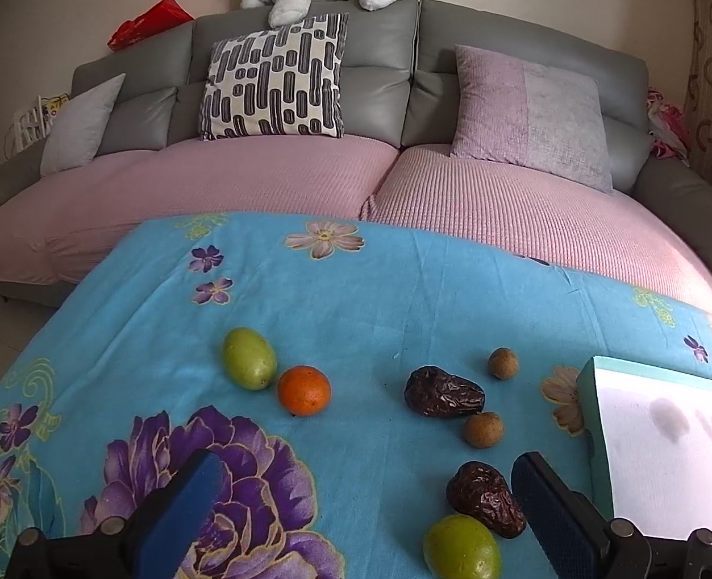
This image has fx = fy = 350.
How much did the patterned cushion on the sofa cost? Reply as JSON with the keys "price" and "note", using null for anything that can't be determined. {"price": null, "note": "The photo doesn't show what the cushion cost."}
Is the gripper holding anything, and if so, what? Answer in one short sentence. The gripper's jaws are open and not holding anything.
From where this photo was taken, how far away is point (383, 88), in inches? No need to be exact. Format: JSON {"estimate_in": 34}
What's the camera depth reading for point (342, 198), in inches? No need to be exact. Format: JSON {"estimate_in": 21}
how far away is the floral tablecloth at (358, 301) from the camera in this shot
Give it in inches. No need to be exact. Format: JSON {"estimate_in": 12}
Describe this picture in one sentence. Several fruits, some green, one orange and others brown, lie on a blue flowery cloth beside a shallow white box, with a robot gripper in the foreground and a grey sofa with pink seat covers and cushions behind.
